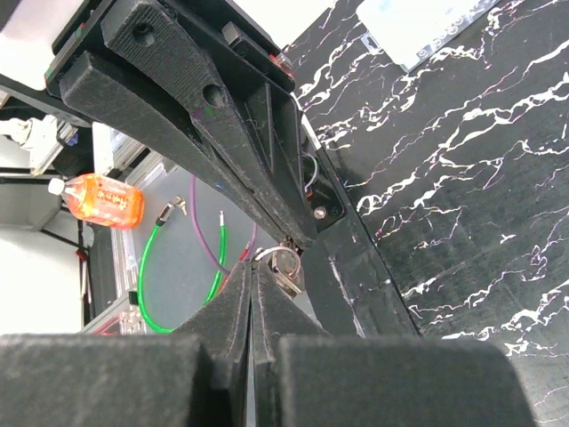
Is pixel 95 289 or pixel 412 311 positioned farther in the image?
pixel 95 289

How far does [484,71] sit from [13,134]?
4.404ft

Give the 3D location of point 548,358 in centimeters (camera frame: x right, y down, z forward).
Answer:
(25.2, 14.0, 38.5)

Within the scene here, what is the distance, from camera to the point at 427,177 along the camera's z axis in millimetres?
506

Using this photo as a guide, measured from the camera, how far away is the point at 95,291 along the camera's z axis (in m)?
2.425

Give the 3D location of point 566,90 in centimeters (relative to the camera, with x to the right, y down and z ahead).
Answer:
(30.5, -13.3, 43.9)

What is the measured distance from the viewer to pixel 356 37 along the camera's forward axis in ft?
2.093

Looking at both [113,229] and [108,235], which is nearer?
[113,229]

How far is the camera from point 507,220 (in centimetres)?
43.8

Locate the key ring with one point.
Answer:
[285, 261]

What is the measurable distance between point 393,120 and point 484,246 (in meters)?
0.215

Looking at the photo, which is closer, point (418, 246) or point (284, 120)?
point (284, 120)

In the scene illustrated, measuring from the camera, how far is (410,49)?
0.548 m

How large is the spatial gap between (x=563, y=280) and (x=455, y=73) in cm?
28.3

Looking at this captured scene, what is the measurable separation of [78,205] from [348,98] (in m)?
0.584

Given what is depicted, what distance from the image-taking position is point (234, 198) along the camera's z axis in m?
0.174

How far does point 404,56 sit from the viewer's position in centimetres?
55.1

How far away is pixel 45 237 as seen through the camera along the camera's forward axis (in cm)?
242.7
